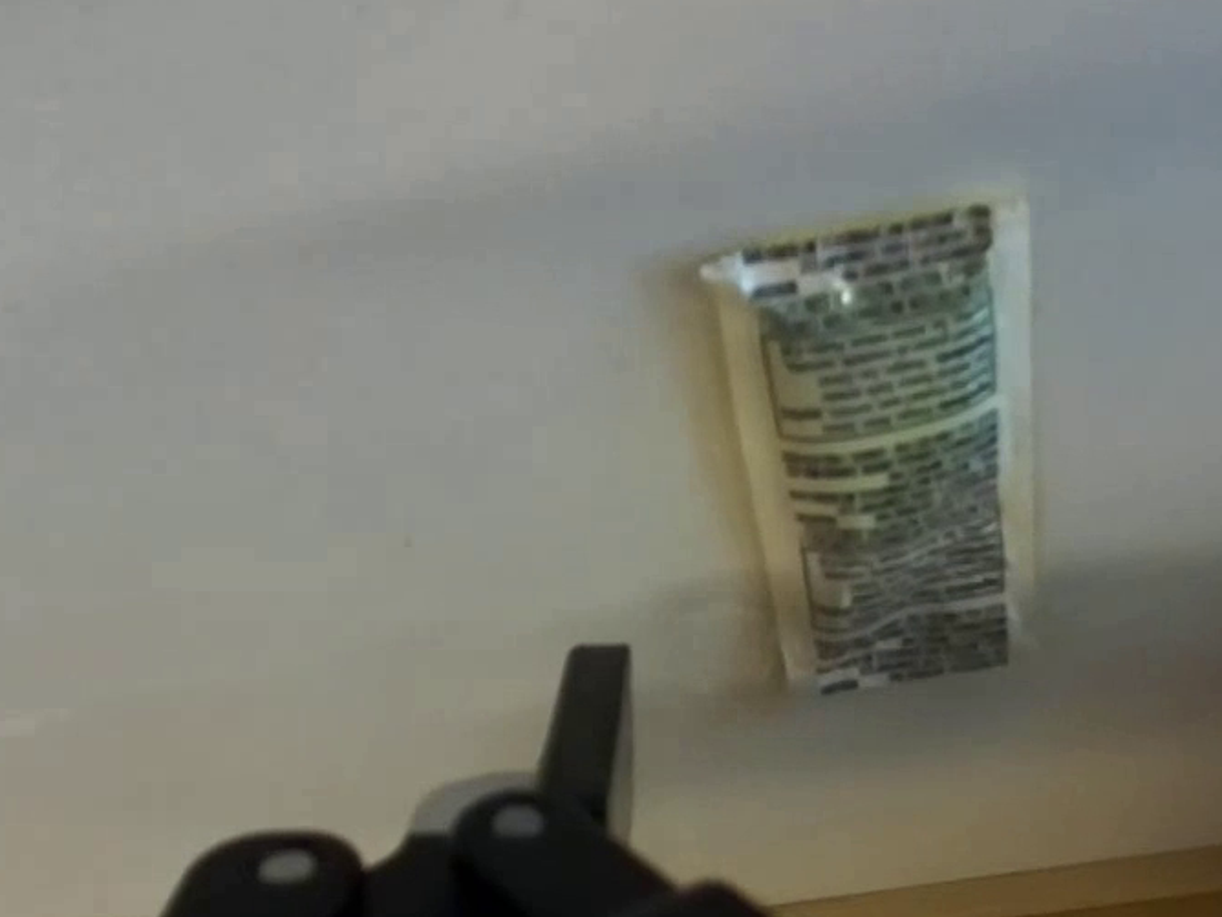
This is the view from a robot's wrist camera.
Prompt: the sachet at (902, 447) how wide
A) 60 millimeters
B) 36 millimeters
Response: B

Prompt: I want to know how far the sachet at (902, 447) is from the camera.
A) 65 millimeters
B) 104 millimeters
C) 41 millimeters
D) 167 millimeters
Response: D

